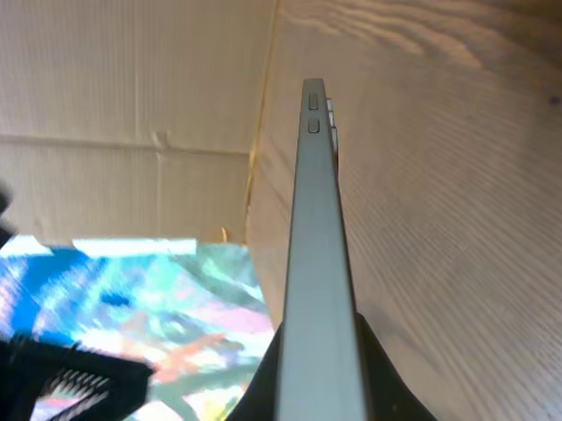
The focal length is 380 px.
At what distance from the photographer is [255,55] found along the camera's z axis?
2.161ft

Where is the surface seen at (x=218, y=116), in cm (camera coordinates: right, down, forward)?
(-11.2, -17.1, 69.8)

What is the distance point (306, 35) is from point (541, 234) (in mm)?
412

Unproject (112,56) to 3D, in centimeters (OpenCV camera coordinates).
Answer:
(-26.4, -24.3, 61.5)

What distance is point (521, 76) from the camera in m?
0.18

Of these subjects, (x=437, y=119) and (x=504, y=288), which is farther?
(x=437, y=119)

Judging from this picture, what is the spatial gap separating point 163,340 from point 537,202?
948 mm

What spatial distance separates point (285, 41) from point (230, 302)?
629 mm

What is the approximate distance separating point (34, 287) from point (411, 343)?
828mm

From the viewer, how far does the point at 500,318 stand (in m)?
0.19

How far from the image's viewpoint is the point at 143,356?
38.23 inches

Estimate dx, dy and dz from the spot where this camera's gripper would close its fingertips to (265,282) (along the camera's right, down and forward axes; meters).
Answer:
(-0.033, 0.091, 0.575)

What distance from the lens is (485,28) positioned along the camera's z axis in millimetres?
207

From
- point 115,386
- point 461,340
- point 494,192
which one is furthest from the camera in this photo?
point 461,340

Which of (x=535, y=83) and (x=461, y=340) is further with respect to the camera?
(x=461, y=340)

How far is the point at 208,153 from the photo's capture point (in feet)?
2.39

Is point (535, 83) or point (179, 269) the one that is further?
point (179, 269)

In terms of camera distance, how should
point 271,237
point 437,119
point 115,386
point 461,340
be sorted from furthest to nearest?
point 271,237
point 437,119
point 461,340
point 115,386

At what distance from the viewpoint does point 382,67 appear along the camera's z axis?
313 mm

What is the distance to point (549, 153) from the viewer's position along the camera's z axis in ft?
0.55

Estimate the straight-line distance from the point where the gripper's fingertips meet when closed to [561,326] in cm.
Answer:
13.8

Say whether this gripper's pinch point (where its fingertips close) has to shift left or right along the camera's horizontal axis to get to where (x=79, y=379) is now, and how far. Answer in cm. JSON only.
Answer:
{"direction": "left", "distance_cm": 8.9}

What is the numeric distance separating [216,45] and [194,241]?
0.39 metres

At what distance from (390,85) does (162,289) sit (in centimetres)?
74.6

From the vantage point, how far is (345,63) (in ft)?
1.24

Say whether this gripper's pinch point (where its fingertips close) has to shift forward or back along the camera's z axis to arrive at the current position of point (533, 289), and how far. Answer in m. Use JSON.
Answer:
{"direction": "forward", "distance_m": 0.080}

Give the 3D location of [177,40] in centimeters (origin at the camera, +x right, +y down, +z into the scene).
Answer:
(-16.6, -27.5, 62.3)
